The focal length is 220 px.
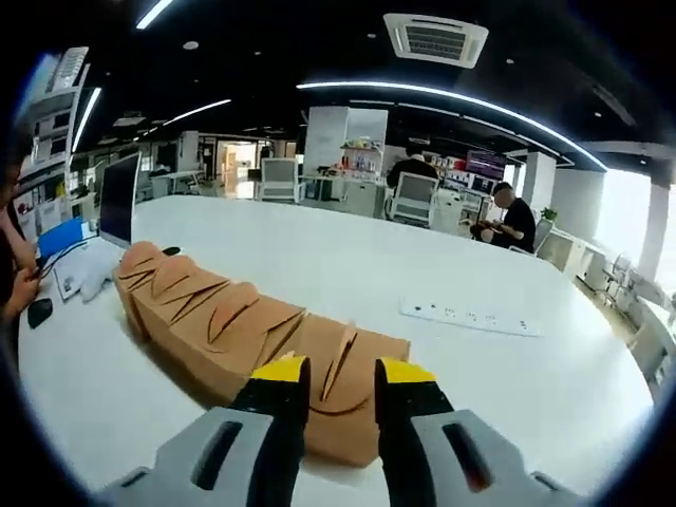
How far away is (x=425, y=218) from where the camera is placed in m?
2.411

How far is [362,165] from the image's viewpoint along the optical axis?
3556 millimetres

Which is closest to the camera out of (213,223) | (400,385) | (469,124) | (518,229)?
(400,385)

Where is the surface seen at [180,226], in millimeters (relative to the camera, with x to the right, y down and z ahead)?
(-562, -99, 619)

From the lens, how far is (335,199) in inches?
199.84

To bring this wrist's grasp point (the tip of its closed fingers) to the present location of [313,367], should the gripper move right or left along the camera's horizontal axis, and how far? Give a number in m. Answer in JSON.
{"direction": "left", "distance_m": 0.031}

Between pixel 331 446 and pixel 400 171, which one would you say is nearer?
pixel 331 446

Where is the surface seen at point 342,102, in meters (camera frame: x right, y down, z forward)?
(0.017, -3.598, 4.374)

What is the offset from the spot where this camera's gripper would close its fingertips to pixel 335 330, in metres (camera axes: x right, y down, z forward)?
(-0.017, 0.006, 0.048)

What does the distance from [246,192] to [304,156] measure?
167.3cm

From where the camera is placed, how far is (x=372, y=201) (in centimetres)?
295.3

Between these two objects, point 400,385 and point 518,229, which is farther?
point 518,229

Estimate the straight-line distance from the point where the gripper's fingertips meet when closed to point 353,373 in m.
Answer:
0.027

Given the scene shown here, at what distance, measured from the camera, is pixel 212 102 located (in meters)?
3.447

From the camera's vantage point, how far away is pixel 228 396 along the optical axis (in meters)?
0.151

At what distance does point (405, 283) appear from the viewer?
43.7 cm

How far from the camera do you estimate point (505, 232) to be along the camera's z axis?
163.1 centimetres

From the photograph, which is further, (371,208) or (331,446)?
(371,208)

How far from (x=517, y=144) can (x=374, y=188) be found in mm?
4407

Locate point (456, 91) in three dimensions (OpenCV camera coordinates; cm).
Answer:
(191.8, -273.7, 258.8)

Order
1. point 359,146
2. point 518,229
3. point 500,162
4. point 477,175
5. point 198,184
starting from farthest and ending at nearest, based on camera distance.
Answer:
point 198,184 > point 359,146 > point 477,175 > point 500,162 > point 518,229

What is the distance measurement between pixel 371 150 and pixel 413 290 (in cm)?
360.6

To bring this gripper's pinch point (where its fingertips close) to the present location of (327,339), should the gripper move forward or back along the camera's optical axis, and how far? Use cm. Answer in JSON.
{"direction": "forward", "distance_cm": 3.3}

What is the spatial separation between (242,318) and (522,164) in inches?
256.89

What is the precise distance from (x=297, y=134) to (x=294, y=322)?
5591 mm

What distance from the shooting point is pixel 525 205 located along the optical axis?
5.075 ft

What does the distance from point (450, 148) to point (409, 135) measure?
1.094 m
